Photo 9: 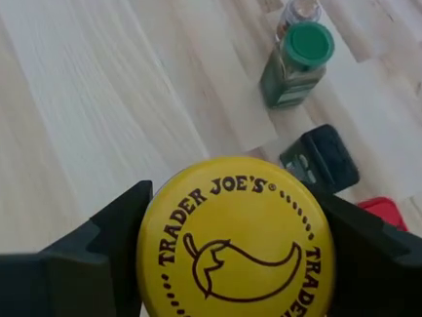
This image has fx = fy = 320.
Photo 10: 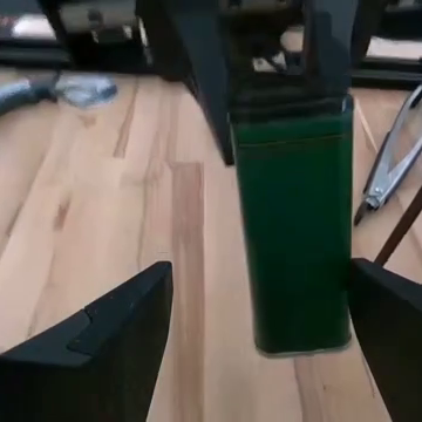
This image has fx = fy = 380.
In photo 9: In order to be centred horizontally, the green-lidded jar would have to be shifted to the left.
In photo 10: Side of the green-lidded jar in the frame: right.
